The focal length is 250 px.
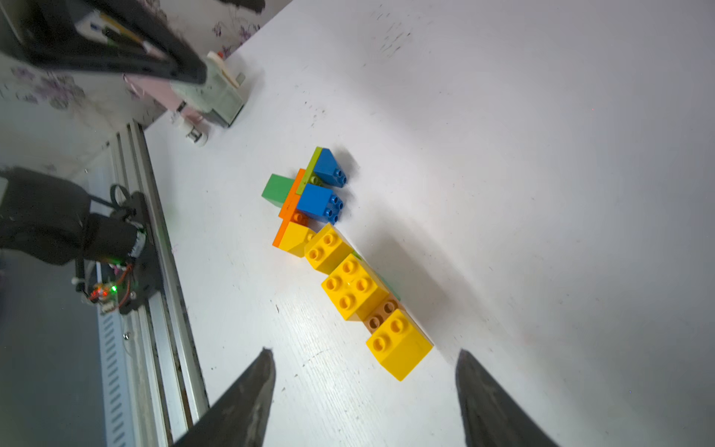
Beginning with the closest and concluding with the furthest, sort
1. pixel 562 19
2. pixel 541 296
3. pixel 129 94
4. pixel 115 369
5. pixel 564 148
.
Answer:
pixel 541 296
pixel 564 148
pixel 562 19
pixel 115 369
pixel 129 94

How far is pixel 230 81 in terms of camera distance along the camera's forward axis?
458 mm

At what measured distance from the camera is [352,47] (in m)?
0.407

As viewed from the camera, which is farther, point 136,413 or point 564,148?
point 136,413

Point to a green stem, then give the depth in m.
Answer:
(311,170), 0.309 m

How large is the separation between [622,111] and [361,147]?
27.3cm

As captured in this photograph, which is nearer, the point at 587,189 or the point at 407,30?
the point at 587,189

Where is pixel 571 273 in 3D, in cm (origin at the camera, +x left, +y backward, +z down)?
(-18.7, -22.0, 4.2)

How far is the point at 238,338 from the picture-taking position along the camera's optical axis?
0.301 metres

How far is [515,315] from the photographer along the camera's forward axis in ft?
0.730

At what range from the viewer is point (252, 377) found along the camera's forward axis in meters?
0.080

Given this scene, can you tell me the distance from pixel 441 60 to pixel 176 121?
434mm

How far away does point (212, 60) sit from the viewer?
41.4 centimetres

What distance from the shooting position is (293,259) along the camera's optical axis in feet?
1.024

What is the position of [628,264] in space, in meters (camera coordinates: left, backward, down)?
(-0.226, -0.210, 0.033)

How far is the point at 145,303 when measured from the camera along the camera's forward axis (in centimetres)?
36.7

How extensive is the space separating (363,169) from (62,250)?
386 mm

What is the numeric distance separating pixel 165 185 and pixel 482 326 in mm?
527
